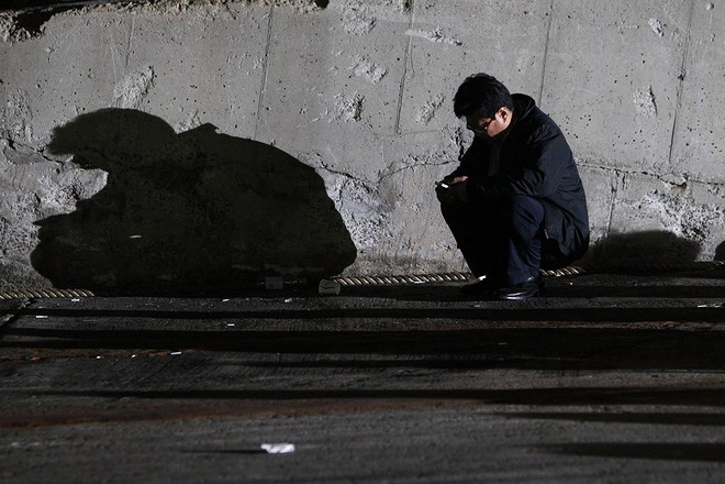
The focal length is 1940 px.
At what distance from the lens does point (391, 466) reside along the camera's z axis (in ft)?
17.2

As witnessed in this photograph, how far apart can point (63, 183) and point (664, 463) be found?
6154 mm

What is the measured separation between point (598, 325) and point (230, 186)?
9.67ft

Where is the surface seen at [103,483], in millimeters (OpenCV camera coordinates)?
(-686, 639, 5129)

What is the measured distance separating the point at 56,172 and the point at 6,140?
0.33m

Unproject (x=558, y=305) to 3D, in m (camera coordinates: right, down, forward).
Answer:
(0.95, 0.31, 9.42)

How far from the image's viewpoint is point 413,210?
10859mm

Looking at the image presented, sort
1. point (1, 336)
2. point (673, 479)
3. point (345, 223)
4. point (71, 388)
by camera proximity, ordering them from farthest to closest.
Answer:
point (345, 223) > point (1, 336) > point (71, 388) > point (673, 479)

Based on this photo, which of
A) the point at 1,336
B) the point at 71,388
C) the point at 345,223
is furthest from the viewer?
the point at 345,223

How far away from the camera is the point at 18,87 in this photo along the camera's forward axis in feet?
34.6

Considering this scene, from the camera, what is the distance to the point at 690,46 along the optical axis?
10.8m

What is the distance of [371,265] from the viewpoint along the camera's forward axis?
10953mm

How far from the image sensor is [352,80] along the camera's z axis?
34.8 feet

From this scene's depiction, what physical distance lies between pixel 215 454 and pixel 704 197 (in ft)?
19.9

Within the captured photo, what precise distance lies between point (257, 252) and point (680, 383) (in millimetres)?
4680

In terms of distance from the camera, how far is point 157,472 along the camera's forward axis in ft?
17.2

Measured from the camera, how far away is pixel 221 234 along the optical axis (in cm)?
1081

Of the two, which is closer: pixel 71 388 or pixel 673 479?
pixel 673 479

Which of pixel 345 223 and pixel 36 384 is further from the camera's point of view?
pixel 345 223

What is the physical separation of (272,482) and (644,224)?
6.30 metres

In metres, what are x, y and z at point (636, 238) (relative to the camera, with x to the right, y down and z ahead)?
(1.57, -0.02, 11.09)

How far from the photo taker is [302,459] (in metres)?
5.43

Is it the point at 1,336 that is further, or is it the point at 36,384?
the point at 1,336
